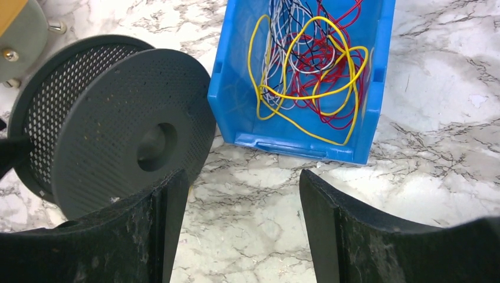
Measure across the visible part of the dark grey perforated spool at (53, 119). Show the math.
Real size: about 13.9 cm
Opposite edges: (18, 175), (108, 35)
Size in the image = sqrt((108 - 18)^2 + (175 - 35)^2) = 166 px
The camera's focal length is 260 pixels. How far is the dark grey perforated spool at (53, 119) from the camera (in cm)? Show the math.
Depth = focal length * real size / size in the image = 260 * 13.9 / 166 = 21.8 cm
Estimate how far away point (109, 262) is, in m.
0.07
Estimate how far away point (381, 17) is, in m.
0.20
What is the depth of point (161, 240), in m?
0.11
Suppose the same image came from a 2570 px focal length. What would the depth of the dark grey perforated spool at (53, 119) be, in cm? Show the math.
Depth = focal length * real size / size in the image = 2570 * 13.9 / 166 = 215.2 cm
